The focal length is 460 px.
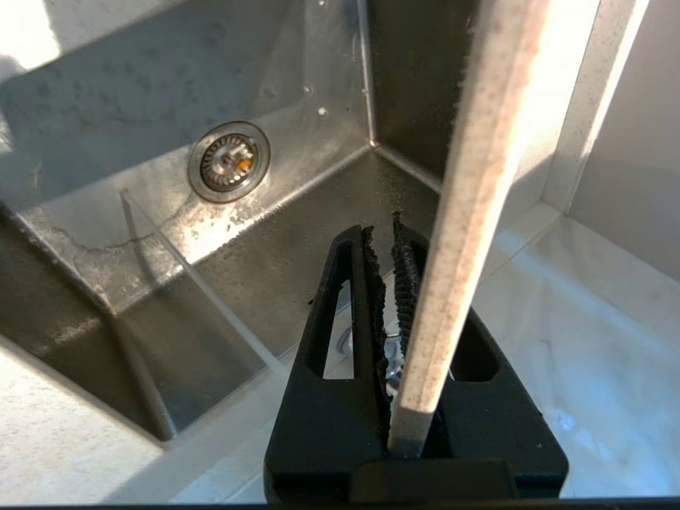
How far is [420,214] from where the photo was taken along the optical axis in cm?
68.3

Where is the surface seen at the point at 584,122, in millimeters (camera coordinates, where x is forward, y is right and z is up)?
(669, 362, 196)

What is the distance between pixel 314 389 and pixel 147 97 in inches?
19.28

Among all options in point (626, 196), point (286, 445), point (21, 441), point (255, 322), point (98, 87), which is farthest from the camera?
point (626, 196)

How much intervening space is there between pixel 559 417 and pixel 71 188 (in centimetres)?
67.0

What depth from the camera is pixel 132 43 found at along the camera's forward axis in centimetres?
44.5

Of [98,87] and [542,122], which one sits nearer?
[98,87]

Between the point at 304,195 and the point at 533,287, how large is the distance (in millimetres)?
398

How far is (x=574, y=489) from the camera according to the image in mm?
537

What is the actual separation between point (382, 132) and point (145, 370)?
0.493 m

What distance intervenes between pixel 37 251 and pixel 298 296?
1.011ft

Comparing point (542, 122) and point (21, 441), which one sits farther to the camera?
point (542, 122)

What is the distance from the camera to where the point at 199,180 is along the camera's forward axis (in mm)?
589

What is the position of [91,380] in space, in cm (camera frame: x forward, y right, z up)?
(42.2, -23.5, -11.7)

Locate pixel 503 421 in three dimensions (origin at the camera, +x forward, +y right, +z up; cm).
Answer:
(7.6, 2.7, -2.8)

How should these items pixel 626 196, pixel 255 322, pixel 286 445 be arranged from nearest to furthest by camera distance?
pixel 286 445 → pixel 255 322 → pixel 626 196

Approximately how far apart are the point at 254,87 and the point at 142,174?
0.566 ft

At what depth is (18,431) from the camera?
0.344m

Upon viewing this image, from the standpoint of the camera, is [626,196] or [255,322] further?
[626,196]

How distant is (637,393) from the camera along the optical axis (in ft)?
2.064

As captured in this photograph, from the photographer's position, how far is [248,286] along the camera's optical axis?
0.623 metres

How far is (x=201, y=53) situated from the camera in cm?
49.3

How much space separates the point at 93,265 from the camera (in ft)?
1.838
